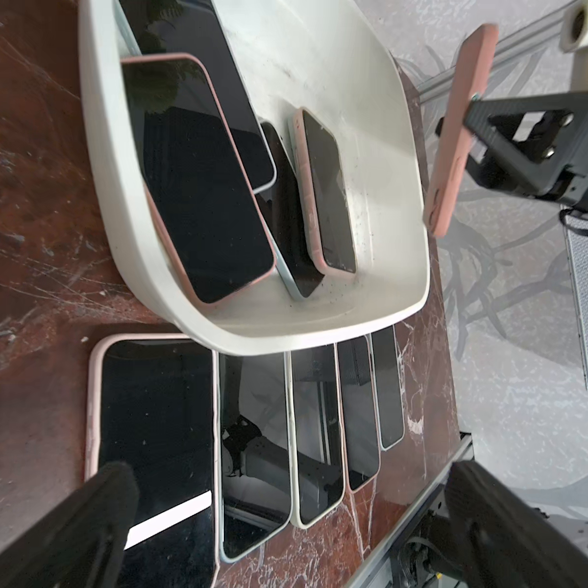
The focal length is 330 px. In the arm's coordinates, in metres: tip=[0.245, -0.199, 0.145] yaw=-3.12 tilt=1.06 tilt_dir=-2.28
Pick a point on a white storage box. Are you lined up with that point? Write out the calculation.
White storage box: at (312, 60)
Going straight down, the gripper lands at: (109, 435)
Offset right in the picture: about 0.157 m
Offset up in the picture: about 0.337 m
Picture right, in the arm's axes = (cos(yaw), sin(yaw)) = (cos(-3.12), sin(-3.12)) = (-1.000, -0.022)
Picture up, in the arm's axes = (-sin(yaw), cos(yaw)) = (0.022, -1.000)
Move = offset right * picture right + offset up * picture up = 0.157 * (-1.000, -0.022) + 0.337 * (0.022, -1.000) = (-0.150, -0.340) m
Goal = tip + move = (0.245, -0.199) + (-0.150, -0.340) = (0.095, -0.539) m
Length of the move = sqrt((-0.150)^2 + (-0.340)^2) = 0.372 m
Lined up (within 0.02 m)? 0.372 >= 0.02, so no
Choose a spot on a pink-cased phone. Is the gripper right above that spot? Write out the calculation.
Pink-cased phone: at (476, 56)
Going straight down, the gripper lands at: (109, 435)
Offset right in the picture: about 0.157 m
Offset up in the picture: about 0.239 m
Picture right, in the arm's axes = (cos(yaw), sin(yaw)) = (cos(-3.12), sin(-3.12)) = (-1.000, -0.022)
Picture up, in the arm's axes = (-sin(yaw), cos(yaw)) = (0.022, -1.000)
Move = offset right * picture right + offset up * picture up = 0.157 * (-1.000, -0.022) + 0.239 * (0.022, -1.000) = (-0.152, -0.242) m
Goal = tip + move = (0.245, -0.199) + (-0.152, -0.242) = (0.093, -0.441) m
Length of the move = sqrt((-0.152)^2 + (-0.242)^2) = 0.286 m
Lined up (within 0.02 m)? 0.286 >= 0.02, so no
